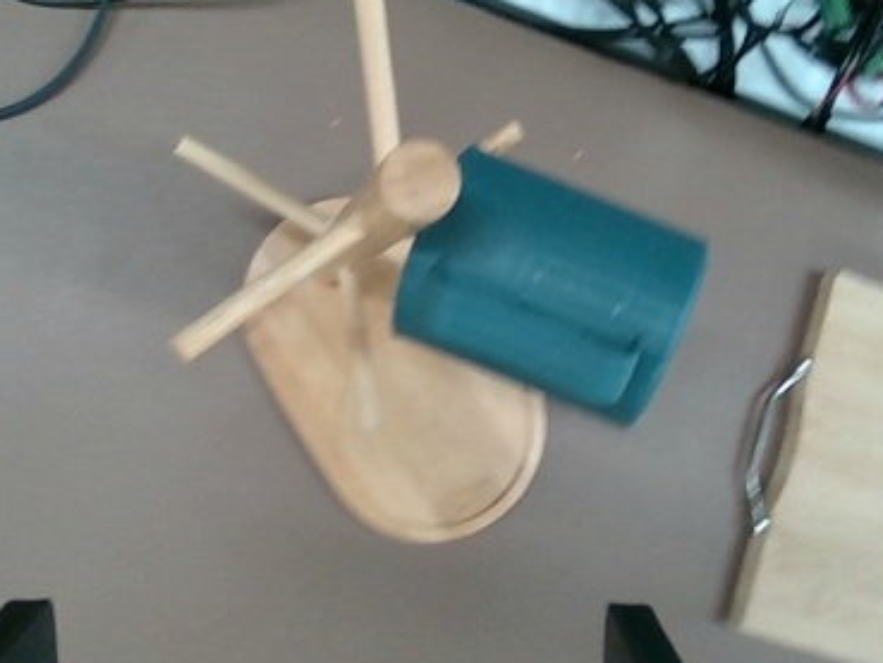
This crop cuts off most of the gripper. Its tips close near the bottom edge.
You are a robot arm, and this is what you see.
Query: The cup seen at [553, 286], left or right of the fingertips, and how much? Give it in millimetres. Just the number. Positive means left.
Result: -66
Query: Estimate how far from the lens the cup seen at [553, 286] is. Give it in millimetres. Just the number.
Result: 315
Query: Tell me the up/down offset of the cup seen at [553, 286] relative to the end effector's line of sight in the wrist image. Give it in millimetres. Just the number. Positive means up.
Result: +56
